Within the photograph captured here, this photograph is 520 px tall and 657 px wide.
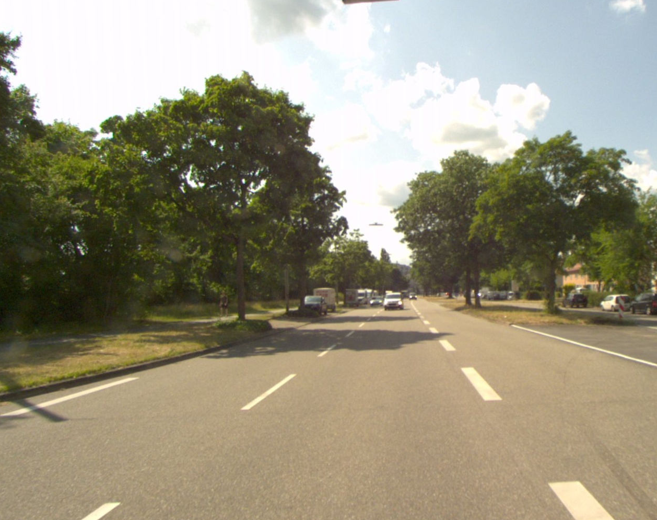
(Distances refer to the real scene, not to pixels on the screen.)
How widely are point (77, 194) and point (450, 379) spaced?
23448mm

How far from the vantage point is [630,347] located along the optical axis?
11.5 metres

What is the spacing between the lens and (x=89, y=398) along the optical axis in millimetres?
9363

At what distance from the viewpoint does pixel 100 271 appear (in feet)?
83.3

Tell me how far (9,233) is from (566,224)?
22658mm

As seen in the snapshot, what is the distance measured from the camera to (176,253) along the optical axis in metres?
31.3

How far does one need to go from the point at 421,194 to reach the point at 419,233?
1301cm

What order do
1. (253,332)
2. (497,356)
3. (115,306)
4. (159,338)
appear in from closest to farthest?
(497,356) → (159,338) → (253,332) → (115,306)

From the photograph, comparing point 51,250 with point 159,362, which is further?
point 51,250

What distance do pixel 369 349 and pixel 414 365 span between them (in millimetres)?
4078

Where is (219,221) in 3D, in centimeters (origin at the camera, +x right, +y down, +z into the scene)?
(-507, -182, 2524)

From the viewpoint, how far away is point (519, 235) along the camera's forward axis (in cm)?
2345

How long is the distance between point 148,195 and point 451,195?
20730 millimetres

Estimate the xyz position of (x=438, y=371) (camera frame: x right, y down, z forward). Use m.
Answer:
(2.33, 2.30, 9.41)

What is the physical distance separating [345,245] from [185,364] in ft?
187

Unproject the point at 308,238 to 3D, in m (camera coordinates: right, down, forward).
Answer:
(-0.98, -1.49, 35.13)

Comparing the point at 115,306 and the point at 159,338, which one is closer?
the point at 159,338

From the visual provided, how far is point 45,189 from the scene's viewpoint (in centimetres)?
2131

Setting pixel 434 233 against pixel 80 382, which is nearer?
pixel 80 382

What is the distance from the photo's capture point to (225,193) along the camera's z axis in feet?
69.0

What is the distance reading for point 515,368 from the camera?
932cm

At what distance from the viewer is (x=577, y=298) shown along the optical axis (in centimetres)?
4702

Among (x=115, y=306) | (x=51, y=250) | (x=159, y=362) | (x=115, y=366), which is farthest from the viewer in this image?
(x=115, y=306)
